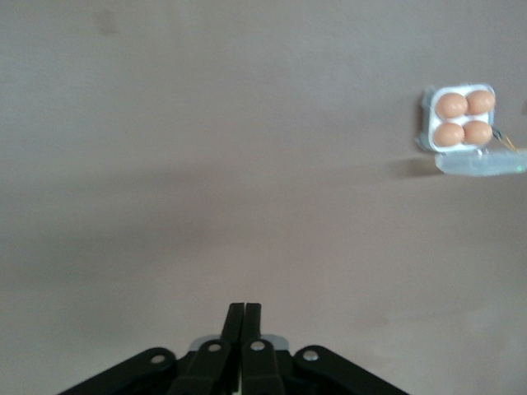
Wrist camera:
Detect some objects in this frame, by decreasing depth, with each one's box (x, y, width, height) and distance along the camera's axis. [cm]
clear plastic egg carton: [417, 84, 110, 92], 50.3 cm
brown egg: [464, 121, 28, 24], 49.2 cm
brown egg: [432, 123, 32, 23], 49.1 cm
brown egg: [467, 91, 29, 24], 47.9 cm
brown egg: [435, 92, 33, 27], 47.6 cm

